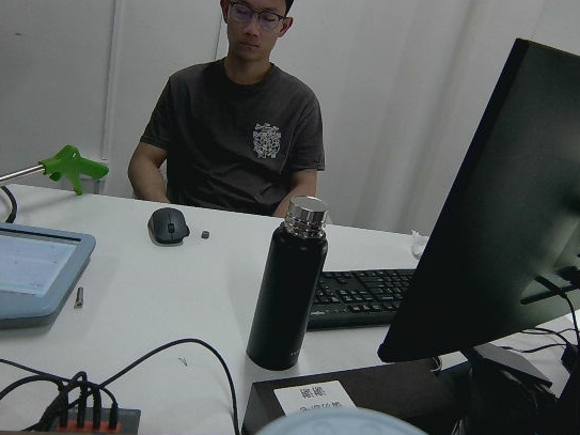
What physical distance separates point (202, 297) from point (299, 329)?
0.20 meters

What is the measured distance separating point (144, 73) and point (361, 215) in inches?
49.33

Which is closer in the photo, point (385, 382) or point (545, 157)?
point (545, 157)

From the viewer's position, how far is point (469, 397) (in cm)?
62.5

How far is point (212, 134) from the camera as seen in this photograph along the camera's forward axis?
137.7cm

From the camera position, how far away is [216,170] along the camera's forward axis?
138.1 cm

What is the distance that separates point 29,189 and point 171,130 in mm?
506

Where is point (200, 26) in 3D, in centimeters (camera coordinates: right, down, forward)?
(-37.5, -80.0, 204.0)

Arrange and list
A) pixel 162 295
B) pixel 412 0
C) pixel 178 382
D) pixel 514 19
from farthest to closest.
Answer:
pixel 412 0, pixel 514 19, pixel 162 295, pixel 178 382

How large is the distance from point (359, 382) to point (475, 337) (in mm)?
138

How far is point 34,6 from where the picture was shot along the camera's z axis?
74.44 inches

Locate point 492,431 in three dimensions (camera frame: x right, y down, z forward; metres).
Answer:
(0.233, 0.245, 0.575)

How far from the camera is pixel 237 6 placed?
124.7 cm

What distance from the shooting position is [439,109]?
2.01 metres

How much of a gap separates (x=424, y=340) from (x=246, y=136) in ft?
3.23

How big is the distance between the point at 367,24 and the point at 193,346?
73.98 inches

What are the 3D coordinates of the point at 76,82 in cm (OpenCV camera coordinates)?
(-88.8, -56.0, 203.5)

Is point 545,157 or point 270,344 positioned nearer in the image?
point 545,157

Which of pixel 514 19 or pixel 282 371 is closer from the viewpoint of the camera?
pixel 282 371

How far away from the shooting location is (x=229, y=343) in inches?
26.76

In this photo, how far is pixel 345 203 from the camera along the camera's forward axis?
2.50 metres

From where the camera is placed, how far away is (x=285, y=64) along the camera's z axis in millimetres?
2176

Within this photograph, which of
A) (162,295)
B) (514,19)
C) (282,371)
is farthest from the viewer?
(514,19)
